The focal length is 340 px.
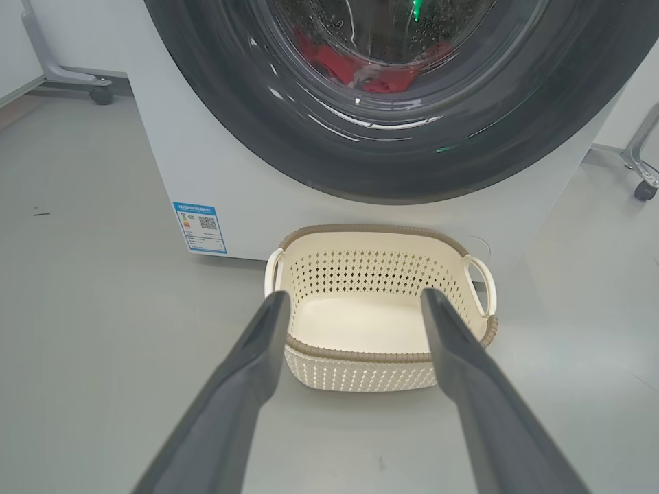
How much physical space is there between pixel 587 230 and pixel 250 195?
705mm

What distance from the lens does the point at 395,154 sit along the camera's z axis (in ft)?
1.105

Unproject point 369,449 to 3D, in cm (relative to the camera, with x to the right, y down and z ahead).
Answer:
(4.8, 23.6, 39.0)

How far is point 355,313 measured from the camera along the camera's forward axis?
0.499 meters

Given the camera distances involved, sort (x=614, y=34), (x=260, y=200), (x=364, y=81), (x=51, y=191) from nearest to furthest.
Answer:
(x=614, y=34), (x=364, y=81), (x=260, y=200), (x=51, y=191)

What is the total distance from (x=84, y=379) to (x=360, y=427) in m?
0.337

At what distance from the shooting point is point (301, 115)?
0.320 m

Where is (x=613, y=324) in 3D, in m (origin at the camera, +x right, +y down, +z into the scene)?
(0.485, 0.134, 0.532)

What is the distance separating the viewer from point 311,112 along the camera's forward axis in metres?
0.322

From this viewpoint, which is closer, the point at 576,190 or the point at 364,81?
the point at 364,81

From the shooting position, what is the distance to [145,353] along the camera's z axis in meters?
0.440

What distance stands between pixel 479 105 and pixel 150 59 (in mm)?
318

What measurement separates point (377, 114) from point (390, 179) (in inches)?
2.67

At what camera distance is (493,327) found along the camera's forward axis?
376 millimetres

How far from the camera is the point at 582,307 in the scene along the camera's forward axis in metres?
0.550

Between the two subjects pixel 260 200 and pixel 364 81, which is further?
pixel 260 200

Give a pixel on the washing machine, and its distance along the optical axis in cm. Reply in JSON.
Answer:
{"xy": [240, 171], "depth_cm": 39.8}

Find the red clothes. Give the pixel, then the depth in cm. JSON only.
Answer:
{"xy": [384, 71], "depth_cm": 34.9}

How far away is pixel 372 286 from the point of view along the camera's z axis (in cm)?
49.5
